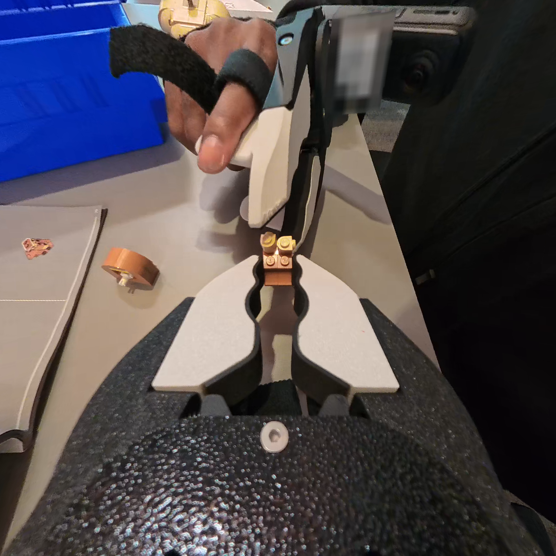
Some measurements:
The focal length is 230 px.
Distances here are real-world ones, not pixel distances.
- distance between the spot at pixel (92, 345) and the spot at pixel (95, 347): 0.003m.
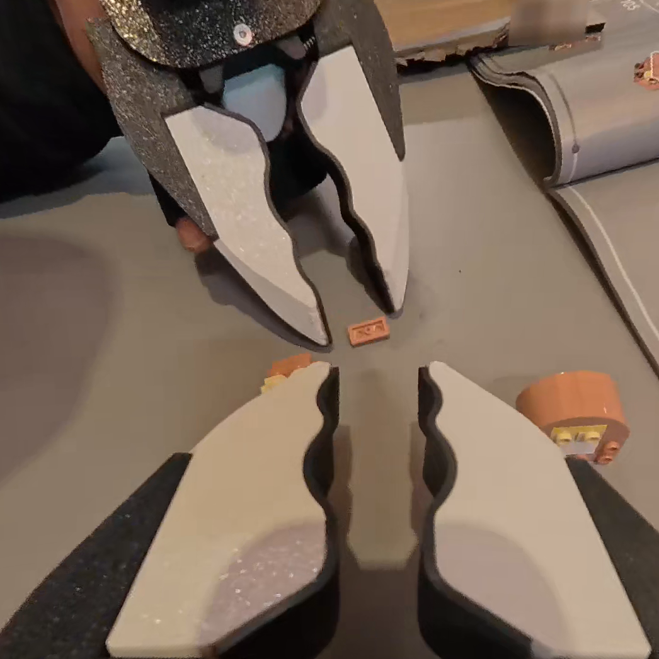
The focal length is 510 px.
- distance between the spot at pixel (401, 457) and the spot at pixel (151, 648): 0.127m.
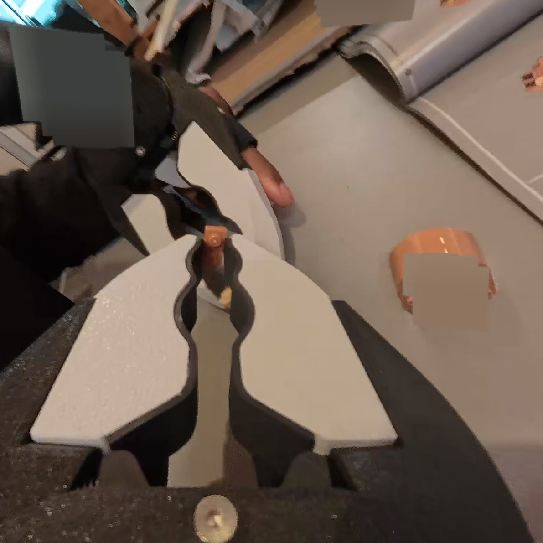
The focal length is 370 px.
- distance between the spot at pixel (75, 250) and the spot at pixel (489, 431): 0.393m.
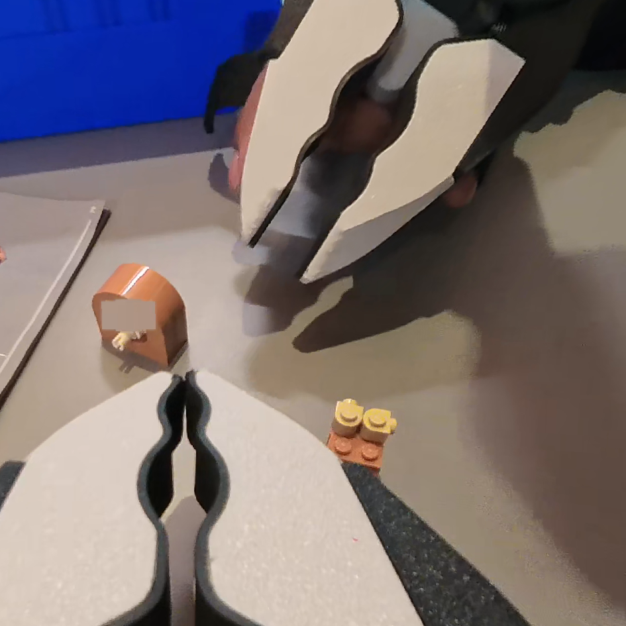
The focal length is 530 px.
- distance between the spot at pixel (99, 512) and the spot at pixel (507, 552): 0.141m.
